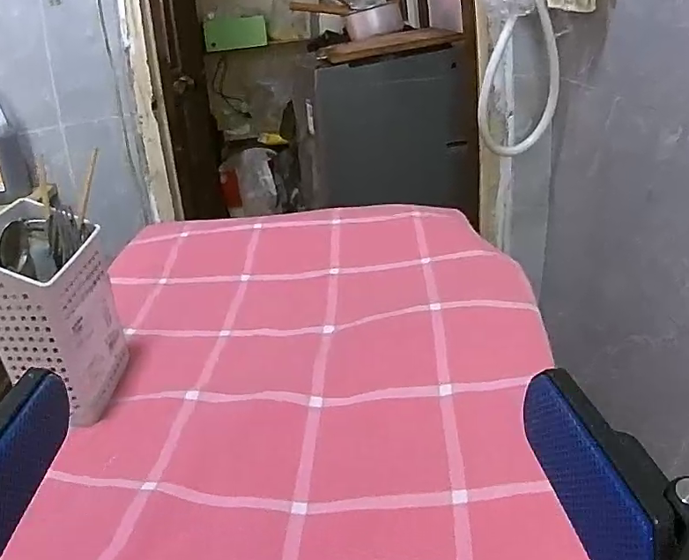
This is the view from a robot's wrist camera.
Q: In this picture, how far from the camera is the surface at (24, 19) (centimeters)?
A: ~84.3 cm
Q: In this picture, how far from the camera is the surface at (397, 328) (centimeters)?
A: ~49.6 cm
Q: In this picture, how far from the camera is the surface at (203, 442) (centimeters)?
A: ~38.5 cm
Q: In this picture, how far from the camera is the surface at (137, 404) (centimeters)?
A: ~42.7 cm
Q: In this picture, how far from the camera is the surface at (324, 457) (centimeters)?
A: ~37.5 cm
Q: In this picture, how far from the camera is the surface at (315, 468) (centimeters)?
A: ~36.6 cm
